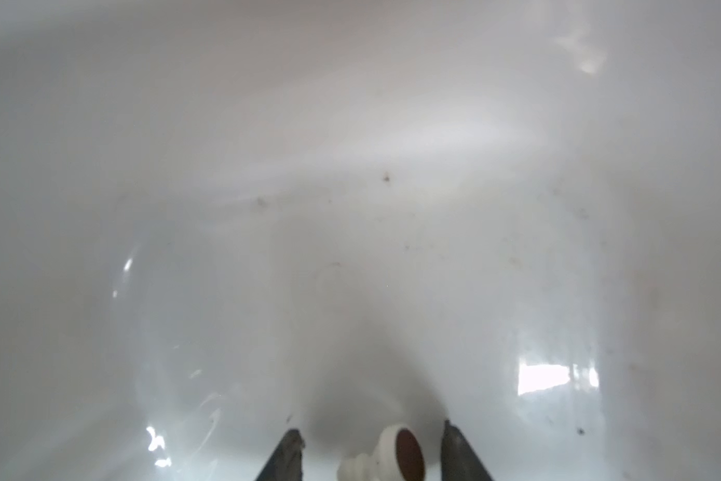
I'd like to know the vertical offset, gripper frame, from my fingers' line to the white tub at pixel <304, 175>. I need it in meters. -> up 0.063 meters
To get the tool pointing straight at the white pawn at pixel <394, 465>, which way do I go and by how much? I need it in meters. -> right 0.006 meters; down 0.002 meters
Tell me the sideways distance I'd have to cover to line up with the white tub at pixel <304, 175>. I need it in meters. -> left 0.016 meters
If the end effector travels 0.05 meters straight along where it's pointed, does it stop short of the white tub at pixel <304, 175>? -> no
